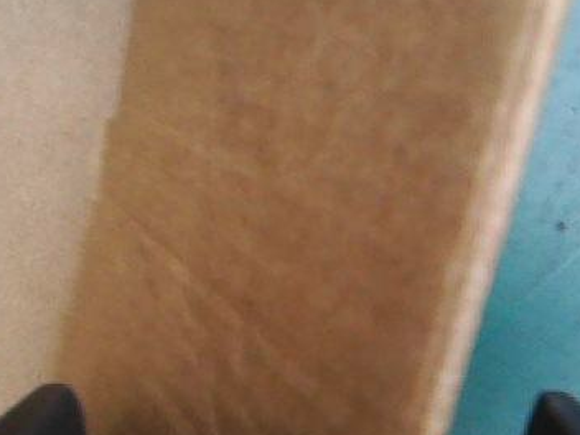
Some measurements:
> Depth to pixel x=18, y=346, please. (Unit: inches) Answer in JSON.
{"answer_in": 7.2}
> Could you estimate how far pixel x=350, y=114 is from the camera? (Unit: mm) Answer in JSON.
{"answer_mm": 80}
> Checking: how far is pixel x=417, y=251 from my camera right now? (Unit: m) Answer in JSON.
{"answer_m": 0.068}
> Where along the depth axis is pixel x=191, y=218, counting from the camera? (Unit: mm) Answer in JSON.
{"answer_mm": 114}
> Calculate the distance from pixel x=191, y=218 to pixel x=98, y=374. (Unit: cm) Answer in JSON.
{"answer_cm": 4.7}
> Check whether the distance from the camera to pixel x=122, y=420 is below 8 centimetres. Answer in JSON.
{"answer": false}
